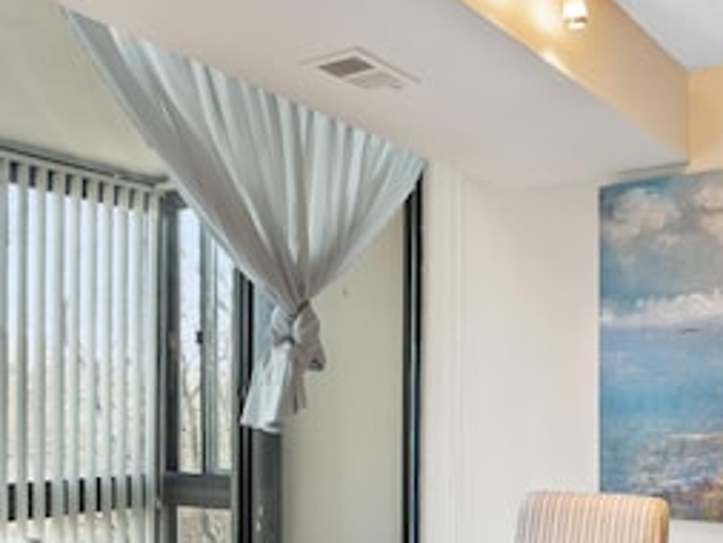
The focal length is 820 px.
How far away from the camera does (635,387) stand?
2.81 meters

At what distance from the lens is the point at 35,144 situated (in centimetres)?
255

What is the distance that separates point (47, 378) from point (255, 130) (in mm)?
1033

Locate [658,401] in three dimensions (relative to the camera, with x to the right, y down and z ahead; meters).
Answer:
(1.05, 0.45, 2.74)

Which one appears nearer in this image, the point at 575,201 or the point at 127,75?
the point at 127,75

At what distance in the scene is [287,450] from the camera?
10.1 ft

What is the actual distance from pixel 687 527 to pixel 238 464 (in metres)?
1.58

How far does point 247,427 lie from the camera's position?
2901mm

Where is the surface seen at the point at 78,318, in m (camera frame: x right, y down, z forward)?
(-0.77, 0.16, 2.55)

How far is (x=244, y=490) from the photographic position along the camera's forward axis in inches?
113

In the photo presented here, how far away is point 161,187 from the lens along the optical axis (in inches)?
111

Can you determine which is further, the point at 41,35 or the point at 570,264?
the point at 570,264

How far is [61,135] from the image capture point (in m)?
2.61

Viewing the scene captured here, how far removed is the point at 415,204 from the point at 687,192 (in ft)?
4.12

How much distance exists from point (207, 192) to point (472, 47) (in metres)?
1.01

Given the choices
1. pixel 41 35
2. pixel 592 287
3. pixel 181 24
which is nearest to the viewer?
pixel 181 24

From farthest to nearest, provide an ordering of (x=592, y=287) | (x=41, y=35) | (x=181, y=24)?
(x=592, y=287) > (x=41, y=35) > (x=181, y=24)

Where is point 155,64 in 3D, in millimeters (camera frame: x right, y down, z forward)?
(-563, -579, 2711)

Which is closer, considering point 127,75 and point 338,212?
point 127,75

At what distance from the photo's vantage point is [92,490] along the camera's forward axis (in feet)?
8.27

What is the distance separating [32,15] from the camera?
255 cm

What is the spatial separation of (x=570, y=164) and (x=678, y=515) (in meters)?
1.32

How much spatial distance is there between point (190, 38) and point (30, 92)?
60 centimetres
